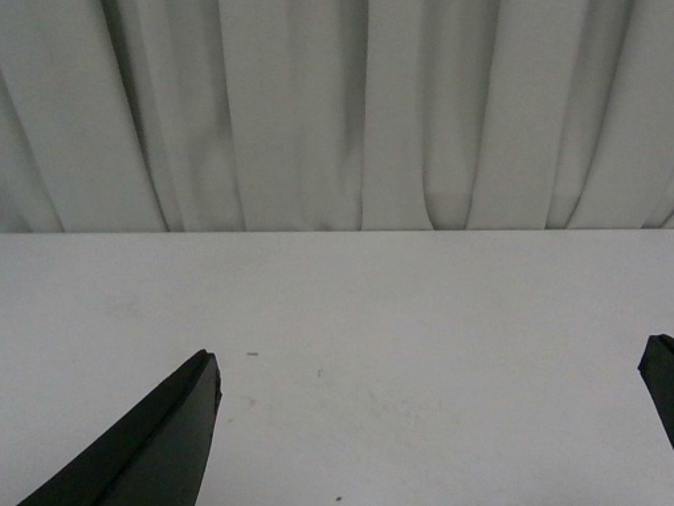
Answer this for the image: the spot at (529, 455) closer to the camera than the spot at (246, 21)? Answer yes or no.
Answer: yes
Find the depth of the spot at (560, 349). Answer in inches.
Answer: About 18.5 inches from the camera.
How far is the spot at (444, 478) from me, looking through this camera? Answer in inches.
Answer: It's 14.5 inches away.
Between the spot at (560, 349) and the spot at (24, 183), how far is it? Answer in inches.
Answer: It's about 23.3 inches.
